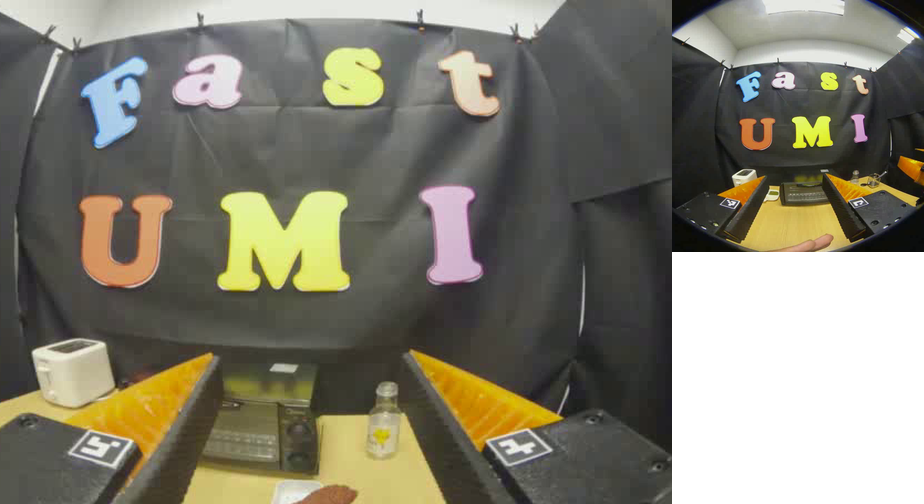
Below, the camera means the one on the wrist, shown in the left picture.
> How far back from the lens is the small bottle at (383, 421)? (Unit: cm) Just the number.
58.6
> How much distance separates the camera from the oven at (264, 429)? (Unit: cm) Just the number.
50.9
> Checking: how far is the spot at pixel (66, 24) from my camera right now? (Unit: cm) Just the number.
102.9
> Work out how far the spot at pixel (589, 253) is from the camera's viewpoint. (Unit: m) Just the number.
0.847
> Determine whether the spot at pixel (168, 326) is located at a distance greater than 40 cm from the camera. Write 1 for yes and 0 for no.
1
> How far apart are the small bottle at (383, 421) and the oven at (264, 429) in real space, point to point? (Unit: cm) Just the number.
21.8
